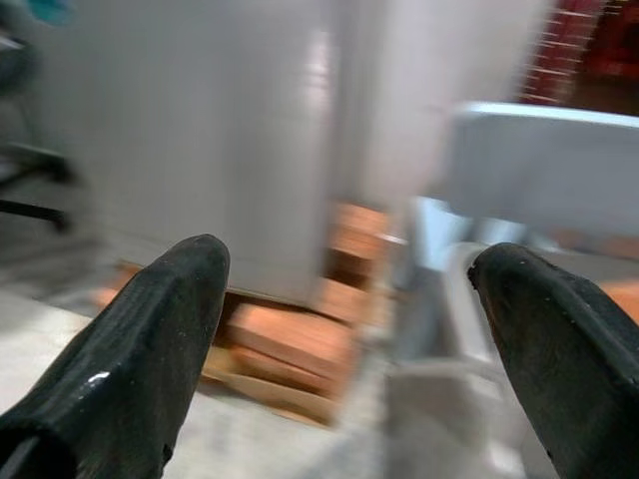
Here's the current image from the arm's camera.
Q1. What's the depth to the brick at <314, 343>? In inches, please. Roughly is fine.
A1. 31 in.

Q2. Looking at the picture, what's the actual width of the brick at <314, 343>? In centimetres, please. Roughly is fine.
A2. 10 cm.

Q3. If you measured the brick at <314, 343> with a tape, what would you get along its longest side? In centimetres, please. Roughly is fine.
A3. 24 cm.

